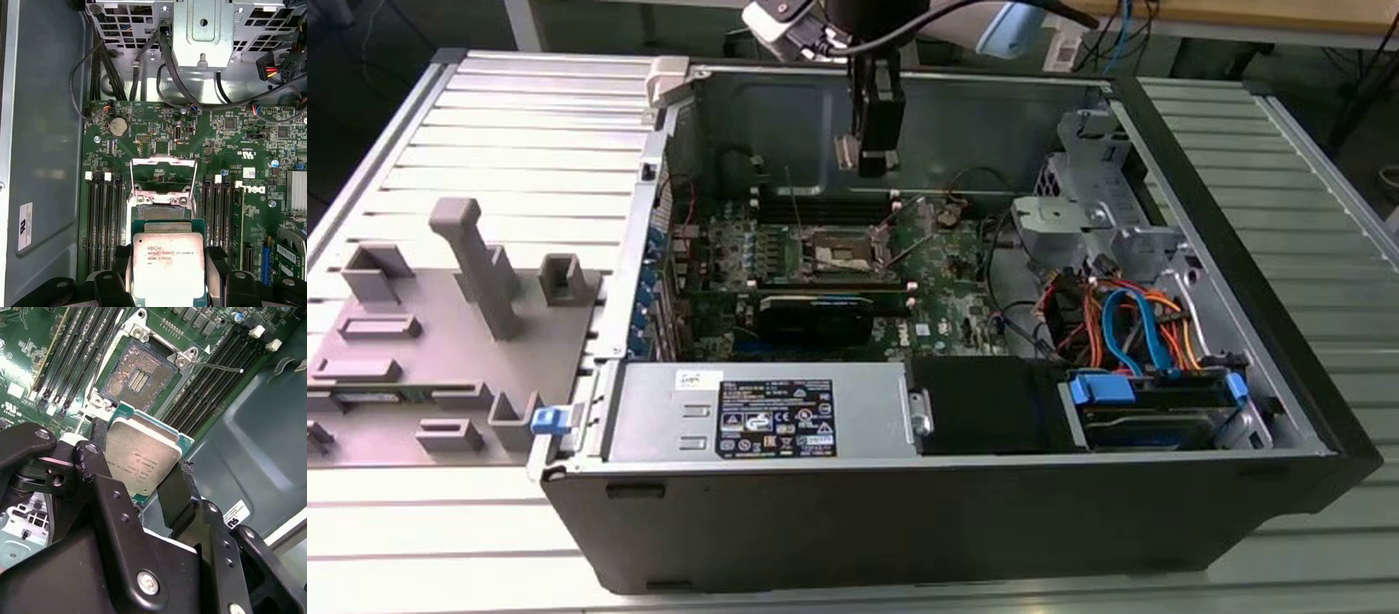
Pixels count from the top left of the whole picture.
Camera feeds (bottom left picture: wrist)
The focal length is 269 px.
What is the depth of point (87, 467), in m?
0.10
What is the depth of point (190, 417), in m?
0.27
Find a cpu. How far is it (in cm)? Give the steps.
Pixel: (144, 452)
Edges: (106, 435), (168, 473)
Size in the image = sqrt((168 - 106)^2 + (473 - 435)^2) = 73 px
Physical size ≈ 4.2 cm
Distance = focal length * physical size / size in the image = 269 * 4.2 / 73 = 15.5 cm
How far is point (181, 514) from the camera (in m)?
0.13
